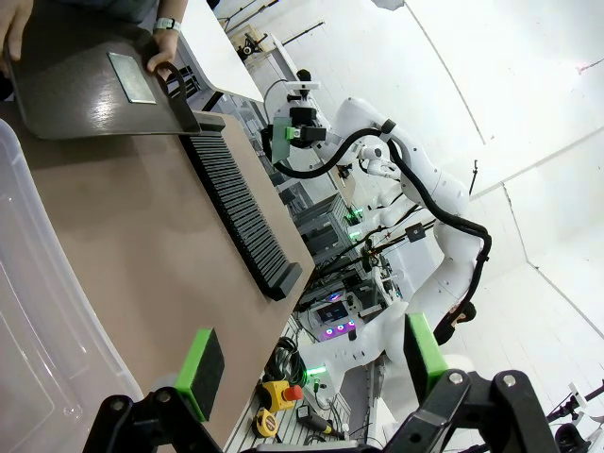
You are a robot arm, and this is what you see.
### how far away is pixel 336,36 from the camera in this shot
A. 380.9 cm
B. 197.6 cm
A

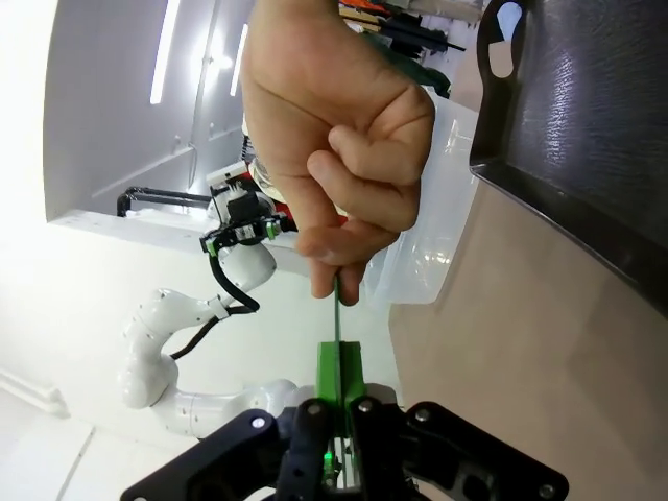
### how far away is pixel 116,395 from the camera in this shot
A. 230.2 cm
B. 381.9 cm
A

